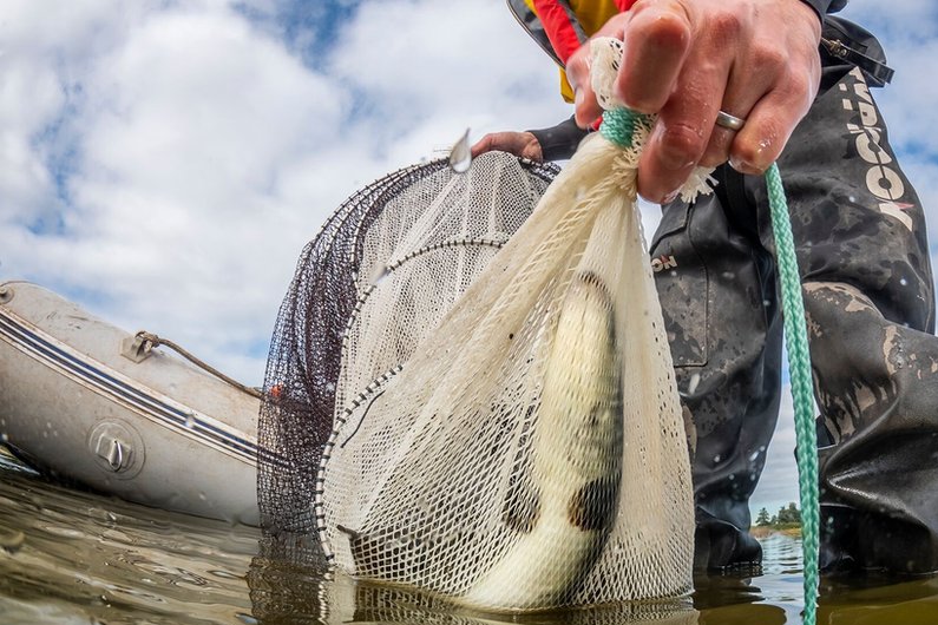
What does the white mesh bag at (519, 422) measure across? Tell me briefly.

It's about 31.5 centimetres across.

How far into the scene is the white mesh bag at (519, 422), counting from the camera? Tell me briefly.

I'd estimate 77.1 centimetres.

